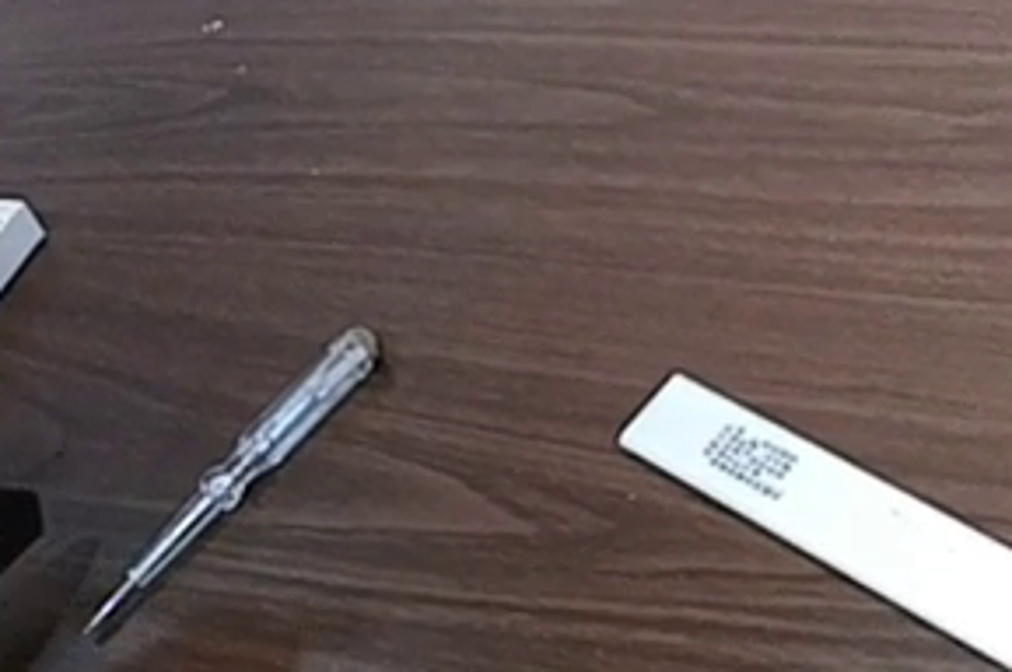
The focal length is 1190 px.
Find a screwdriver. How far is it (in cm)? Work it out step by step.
Location: (344, 365)
Endpoints: (86, 627), (373, 335)
Size in the image = √((373 - 86)² + (627 - 335)²) = 409 px
True size ≈ 13.0 cm
Depth = focal length · true size / size in the image = 1190 · 13.0 / 409 = 37.8 cm
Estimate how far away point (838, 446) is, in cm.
31.5
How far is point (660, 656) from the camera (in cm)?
29.2
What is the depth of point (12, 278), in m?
0.490
